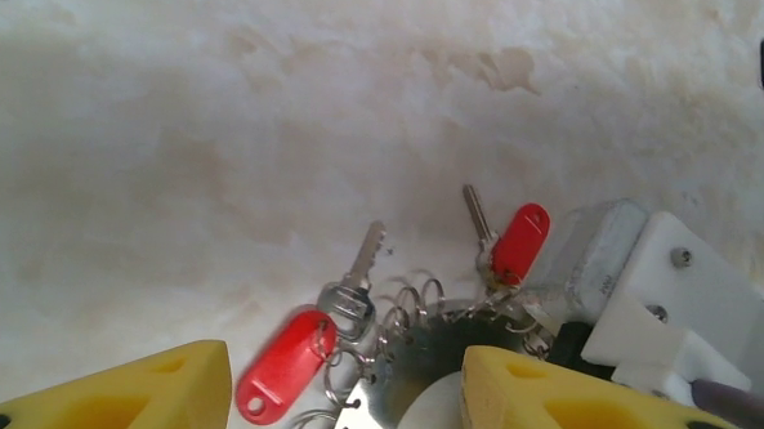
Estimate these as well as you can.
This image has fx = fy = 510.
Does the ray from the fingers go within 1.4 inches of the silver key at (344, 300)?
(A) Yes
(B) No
(B) No
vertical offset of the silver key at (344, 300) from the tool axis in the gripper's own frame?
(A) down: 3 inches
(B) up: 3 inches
(A) down: 3 inches
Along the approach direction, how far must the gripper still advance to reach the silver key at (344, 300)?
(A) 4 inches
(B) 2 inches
(A) 4 inches
